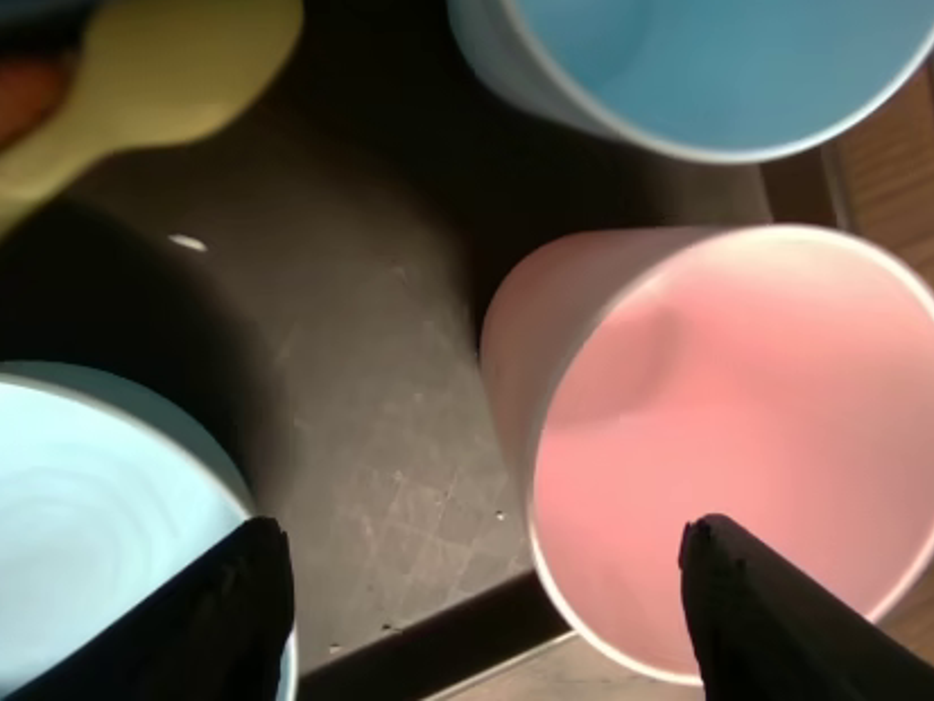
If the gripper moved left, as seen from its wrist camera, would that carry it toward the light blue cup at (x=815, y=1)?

no

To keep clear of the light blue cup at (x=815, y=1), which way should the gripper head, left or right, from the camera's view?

left

